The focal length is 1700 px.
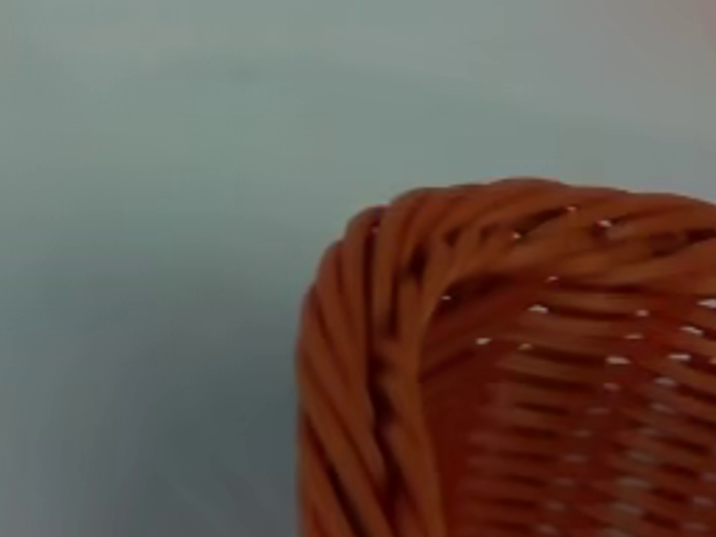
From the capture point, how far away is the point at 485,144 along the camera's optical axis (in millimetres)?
387

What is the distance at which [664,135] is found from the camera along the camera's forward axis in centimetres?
40.7

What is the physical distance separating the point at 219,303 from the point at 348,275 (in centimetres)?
10.2

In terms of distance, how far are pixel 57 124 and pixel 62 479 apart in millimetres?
83

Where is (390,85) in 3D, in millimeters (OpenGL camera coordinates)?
(7, 42, -389)

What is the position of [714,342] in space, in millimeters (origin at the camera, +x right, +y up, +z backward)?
(55, -11, -278)

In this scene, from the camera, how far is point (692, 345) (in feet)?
0.912

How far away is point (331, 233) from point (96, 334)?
0.059 meters

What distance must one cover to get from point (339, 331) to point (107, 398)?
9.8 centimetres

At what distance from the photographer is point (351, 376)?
0.227 meters

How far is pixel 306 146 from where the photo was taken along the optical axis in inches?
14.59

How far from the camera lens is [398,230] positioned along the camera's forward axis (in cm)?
25.0

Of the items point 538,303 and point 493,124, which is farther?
point 493,124

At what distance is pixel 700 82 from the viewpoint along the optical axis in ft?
1.383

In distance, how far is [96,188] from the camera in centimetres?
34.7

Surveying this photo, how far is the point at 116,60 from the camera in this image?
368 mm

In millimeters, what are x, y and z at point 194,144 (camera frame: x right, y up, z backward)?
(-35, 26, -361)

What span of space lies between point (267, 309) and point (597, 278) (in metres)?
0.094

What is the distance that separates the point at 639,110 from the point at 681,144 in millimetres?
12
